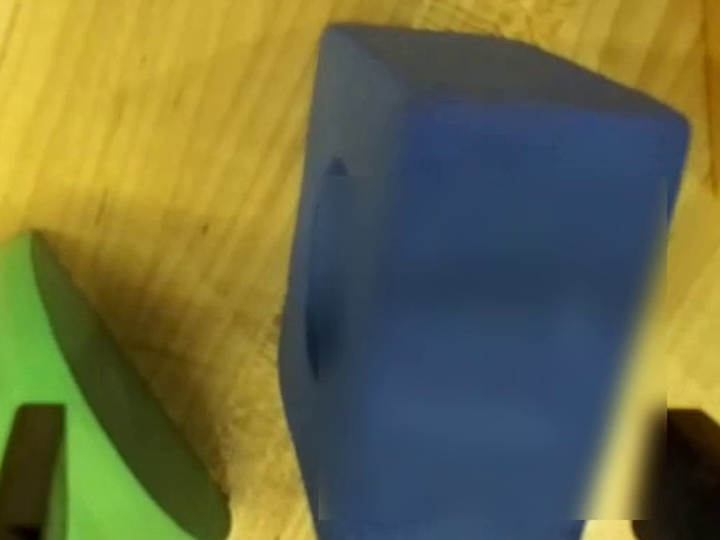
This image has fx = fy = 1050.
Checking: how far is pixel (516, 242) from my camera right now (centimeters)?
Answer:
14.1
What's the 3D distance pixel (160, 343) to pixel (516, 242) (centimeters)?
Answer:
10.5
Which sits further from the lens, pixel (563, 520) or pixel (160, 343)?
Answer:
pixel (160, 343)
